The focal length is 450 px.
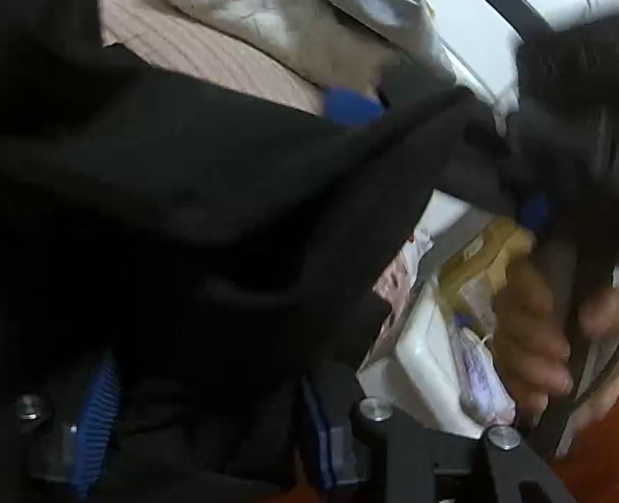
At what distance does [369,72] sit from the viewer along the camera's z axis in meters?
0.375

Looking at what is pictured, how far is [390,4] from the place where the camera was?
0.322 metres

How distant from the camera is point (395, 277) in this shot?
498mm

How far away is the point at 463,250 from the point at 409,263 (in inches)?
7.27

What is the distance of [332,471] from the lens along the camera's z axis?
73mm

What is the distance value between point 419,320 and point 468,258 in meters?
0.190

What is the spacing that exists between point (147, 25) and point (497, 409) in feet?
1.838

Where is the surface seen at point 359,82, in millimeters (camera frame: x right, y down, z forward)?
(50, -150, 384)

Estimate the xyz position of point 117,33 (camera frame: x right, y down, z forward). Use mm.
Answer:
(-150, -179, 308)

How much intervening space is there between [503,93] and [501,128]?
1.840 ft

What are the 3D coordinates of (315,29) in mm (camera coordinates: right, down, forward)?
(12, -186, 348)

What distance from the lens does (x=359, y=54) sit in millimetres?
361

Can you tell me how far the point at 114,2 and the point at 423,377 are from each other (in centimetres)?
48.6

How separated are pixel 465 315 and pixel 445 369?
6.92 inches

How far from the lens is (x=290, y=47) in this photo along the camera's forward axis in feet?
1.165

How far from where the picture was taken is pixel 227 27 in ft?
1.097

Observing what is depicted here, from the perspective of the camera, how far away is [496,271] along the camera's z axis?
1.956 feet

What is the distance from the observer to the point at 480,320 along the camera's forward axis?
642mm
